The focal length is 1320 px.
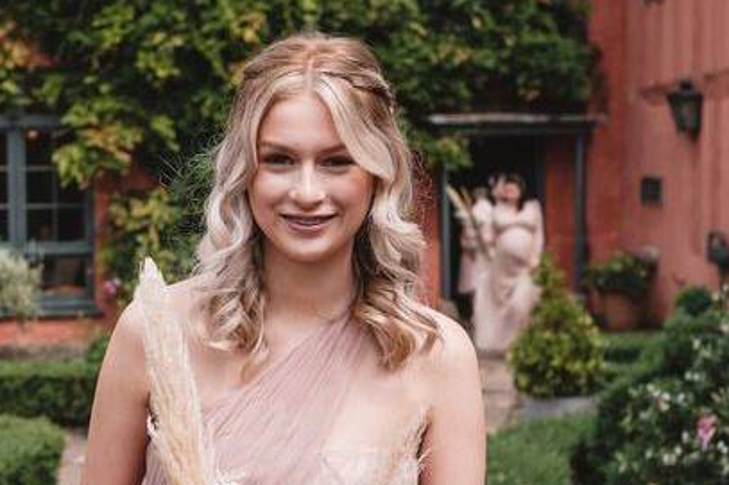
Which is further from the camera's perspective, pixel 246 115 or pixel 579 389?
pixel 579 389

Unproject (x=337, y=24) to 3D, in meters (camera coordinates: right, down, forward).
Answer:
(-0.32, -2.59, 15.73)

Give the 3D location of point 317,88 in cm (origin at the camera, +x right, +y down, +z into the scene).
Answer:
(-8, -26, 224)

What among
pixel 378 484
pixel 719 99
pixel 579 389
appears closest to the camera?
pixel 378 484

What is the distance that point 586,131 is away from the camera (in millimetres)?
17090

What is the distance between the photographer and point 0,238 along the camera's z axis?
15865 millimetres

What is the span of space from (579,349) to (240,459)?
790 cm

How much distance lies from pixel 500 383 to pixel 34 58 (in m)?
6.65

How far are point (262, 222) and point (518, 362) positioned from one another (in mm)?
7800

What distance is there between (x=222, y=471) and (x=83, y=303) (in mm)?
13788

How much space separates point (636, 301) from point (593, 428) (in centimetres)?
880

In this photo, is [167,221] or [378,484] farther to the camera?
[167,221]

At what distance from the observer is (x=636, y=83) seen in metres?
17.2

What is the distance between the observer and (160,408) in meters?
2.10

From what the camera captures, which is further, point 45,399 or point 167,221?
point 167,221

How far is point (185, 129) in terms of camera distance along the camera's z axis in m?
15.4

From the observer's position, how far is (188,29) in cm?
1512

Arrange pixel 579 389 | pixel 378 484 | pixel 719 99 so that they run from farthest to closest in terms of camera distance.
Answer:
pixel 719 99, pixel 579 389, pixel 378 484

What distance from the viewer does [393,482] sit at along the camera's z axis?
2.04 metres

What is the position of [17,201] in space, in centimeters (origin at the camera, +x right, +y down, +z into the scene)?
(-418, -50, 1569)

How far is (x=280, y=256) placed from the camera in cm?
241

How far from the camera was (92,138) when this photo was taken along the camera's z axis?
15.1 metres

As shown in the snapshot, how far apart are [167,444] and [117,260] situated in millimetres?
13521
